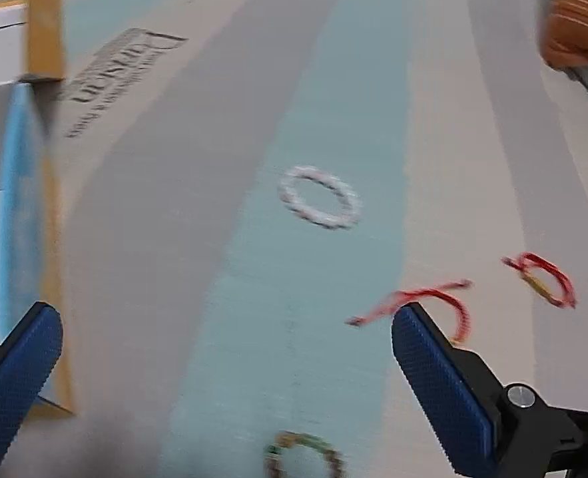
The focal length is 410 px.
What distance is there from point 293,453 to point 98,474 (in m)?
0.135

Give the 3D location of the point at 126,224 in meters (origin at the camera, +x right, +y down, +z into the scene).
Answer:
(-0.145, -0.011, 0.336)

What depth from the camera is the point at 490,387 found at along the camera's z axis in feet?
0.260

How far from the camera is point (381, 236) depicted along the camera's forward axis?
374 mm

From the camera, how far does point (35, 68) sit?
275mm

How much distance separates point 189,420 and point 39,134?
0.854 ft

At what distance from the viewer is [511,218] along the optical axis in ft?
1.380

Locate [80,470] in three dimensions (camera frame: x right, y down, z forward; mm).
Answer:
(-138, 166, 223)

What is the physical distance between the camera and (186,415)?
0.861ft

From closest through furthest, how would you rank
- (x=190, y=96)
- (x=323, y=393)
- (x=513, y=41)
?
(x=323, y=393) < (x=190, y=96) < (x=513, y=41)

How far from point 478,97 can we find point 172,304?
536 millimetres

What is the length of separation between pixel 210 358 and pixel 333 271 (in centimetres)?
12.4

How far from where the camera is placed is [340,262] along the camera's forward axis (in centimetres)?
35.1

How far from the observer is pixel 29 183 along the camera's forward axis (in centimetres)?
24.8

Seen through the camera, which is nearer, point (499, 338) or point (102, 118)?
point (499, 338)

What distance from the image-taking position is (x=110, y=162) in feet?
1.218

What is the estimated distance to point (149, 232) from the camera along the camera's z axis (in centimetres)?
33.6

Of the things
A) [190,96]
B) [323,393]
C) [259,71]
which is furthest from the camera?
[259,71]

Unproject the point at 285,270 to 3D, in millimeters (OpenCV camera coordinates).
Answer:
(-7, 26, 338)

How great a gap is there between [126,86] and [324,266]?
0.327 meters

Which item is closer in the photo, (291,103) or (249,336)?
(249,336)

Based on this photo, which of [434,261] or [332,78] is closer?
[434,261]

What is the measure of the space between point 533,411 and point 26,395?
115mm
